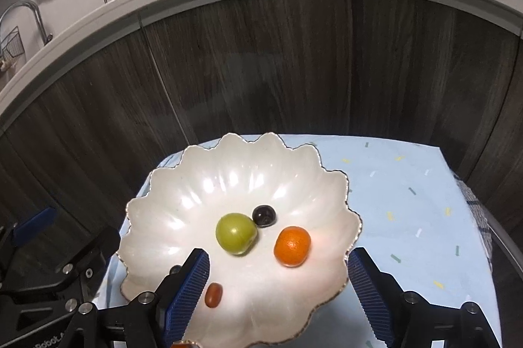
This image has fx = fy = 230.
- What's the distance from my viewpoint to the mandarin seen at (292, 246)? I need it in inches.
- 9.2 inches
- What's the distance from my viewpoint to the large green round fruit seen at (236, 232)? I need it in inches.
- 9.9 inches
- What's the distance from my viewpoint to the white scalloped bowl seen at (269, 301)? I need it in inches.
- 9.1 inches
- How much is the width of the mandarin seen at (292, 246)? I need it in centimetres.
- 3.5 centimetres
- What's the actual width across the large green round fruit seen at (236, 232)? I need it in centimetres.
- 4.6 centimetres
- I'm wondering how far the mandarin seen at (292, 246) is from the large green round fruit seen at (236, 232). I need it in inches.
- 2.5 inches
